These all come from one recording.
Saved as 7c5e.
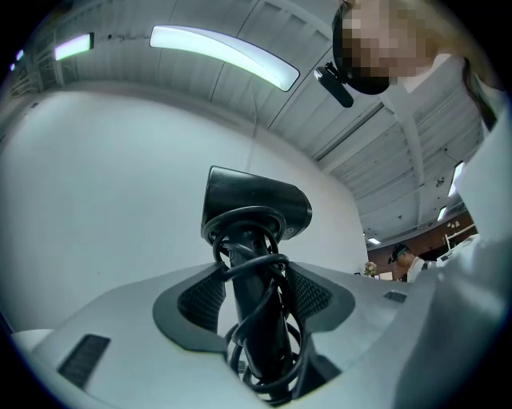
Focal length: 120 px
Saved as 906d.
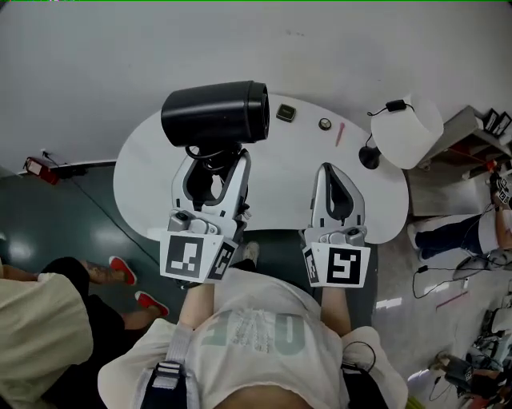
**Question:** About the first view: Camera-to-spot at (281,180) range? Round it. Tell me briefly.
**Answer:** Depth: 99 cm.

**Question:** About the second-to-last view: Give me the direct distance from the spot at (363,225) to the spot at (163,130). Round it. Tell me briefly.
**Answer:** Roughly 450 cm in a straight line.

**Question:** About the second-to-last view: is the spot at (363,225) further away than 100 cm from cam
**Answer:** yes

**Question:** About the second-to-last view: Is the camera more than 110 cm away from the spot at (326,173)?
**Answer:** yes

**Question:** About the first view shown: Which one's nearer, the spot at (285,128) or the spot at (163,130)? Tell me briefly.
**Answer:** That would be the spot at (163,130).

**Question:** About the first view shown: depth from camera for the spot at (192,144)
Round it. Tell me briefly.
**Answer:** Maybe 72 cm.

